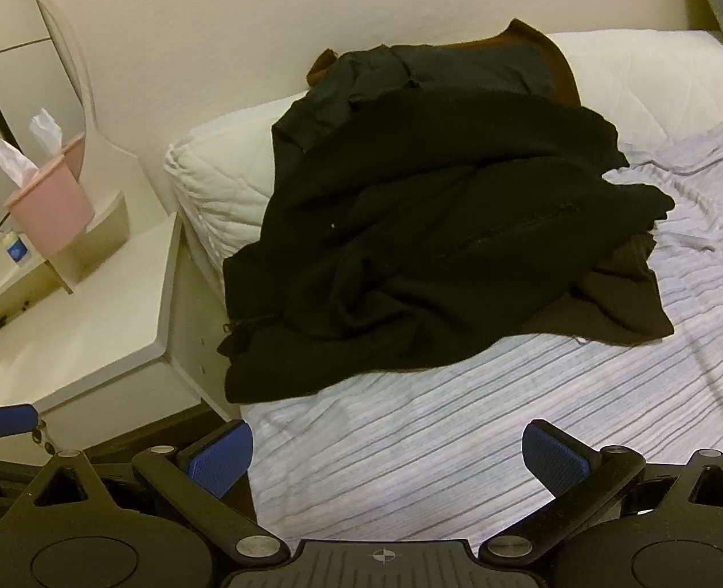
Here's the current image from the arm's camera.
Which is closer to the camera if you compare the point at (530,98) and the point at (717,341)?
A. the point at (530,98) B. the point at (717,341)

B. the point at (717,341)

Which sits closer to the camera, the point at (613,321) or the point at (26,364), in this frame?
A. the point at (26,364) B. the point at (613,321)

B. the point at (613,321)

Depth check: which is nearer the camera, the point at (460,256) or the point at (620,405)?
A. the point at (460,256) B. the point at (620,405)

B. the point at (620,405)

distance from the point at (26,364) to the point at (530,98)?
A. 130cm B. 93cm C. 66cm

B. 93cm

